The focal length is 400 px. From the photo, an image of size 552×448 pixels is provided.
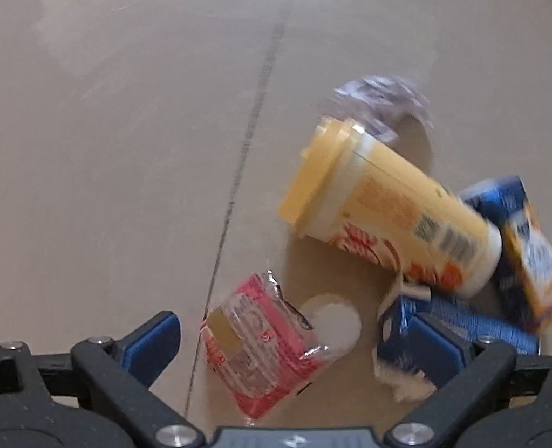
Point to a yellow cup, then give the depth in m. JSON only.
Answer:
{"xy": [385, 215], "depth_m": 0.214}

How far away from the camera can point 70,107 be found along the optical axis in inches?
12.22

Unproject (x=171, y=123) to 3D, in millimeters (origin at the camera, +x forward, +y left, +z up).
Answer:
(305, 82, 79)

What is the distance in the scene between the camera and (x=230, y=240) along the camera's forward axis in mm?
281

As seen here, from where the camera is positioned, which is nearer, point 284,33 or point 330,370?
point 330,370

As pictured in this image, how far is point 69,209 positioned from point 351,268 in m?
0.217

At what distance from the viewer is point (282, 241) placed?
0.281 m

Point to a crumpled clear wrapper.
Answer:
(381,102)

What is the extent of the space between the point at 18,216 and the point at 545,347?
437 mm

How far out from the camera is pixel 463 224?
0.729 ft

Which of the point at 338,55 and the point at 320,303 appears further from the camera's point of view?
the point at 338,55

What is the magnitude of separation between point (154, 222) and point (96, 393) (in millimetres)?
215

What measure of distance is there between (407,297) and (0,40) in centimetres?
46.7

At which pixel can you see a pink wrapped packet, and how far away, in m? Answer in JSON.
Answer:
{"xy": [251, 345], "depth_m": 0.220}

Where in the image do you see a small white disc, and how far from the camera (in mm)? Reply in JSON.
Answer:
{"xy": [331, 326], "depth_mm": 223}

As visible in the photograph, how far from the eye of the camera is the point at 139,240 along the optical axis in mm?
281

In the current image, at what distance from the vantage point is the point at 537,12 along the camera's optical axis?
351 millimetres

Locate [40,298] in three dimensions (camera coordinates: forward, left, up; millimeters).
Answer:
(269, 182, -56)

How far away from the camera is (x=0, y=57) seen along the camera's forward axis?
329mm

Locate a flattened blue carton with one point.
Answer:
(461,329)

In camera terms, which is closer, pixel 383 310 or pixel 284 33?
pixel 383 310

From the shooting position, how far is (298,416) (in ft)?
0.819
